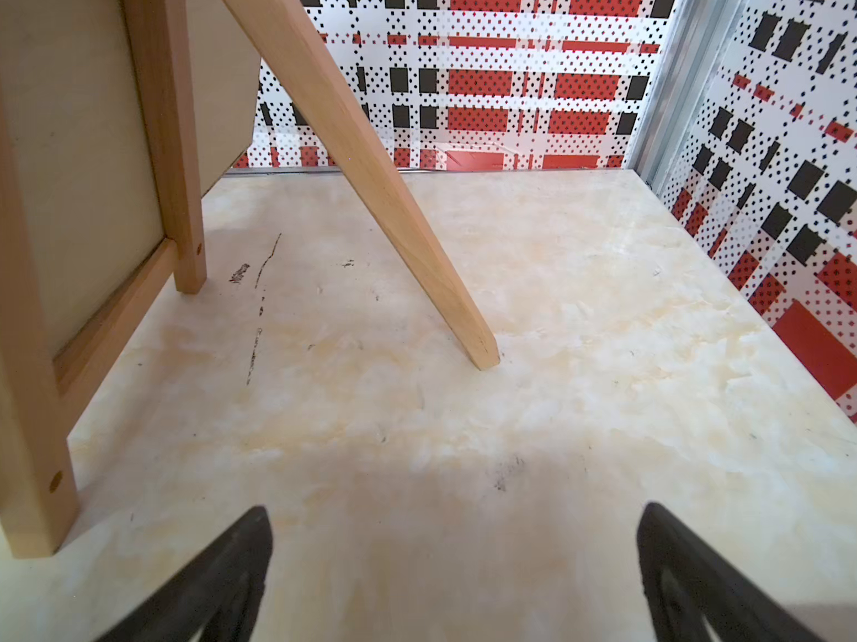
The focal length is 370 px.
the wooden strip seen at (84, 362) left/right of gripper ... Left.
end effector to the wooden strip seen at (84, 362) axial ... 7 cm.
